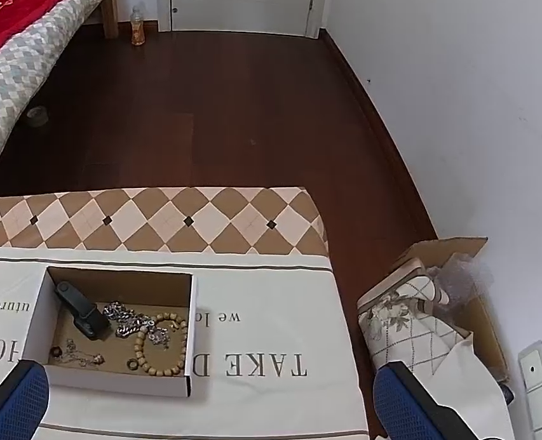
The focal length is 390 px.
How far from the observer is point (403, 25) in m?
1.265

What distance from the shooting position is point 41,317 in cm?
37.4

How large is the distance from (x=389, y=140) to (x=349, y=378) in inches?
46.95

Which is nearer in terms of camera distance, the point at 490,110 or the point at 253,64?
the point at 490,110

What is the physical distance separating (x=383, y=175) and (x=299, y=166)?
1.074 ft

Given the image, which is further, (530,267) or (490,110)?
(490,110)

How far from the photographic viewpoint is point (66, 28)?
3.544 ft

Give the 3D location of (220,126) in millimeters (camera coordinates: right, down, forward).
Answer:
(-187, -359, 1465)

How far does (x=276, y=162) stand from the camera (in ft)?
4.516

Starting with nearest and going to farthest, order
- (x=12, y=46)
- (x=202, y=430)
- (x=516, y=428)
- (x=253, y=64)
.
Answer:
(x=202, y=430) → (x=516, y=428) → (x=12, y=46) → (x=253, y=64)

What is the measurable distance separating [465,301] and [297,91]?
1.218 m

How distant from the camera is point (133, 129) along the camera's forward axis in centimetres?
139.7

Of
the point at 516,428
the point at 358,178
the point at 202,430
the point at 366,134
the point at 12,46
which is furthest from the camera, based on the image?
the point at 366,134

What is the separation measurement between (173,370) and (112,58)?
5.996 ft

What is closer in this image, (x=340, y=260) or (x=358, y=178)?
(x=340, y=260)

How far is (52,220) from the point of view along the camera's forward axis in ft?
1.715

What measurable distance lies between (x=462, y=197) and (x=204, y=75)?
1256 mm

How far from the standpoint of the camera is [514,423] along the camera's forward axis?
0.677 m

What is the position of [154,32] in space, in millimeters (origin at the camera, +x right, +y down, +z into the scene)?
(-635, -1113, 2031)

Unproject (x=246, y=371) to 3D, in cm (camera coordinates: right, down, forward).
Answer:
(-2.5, 17.3, 42.6)

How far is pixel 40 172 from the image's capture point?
46.75 inches

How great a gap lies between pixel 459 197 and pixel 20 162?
1.461m

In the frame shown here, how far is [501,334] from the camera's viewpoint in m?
0.800
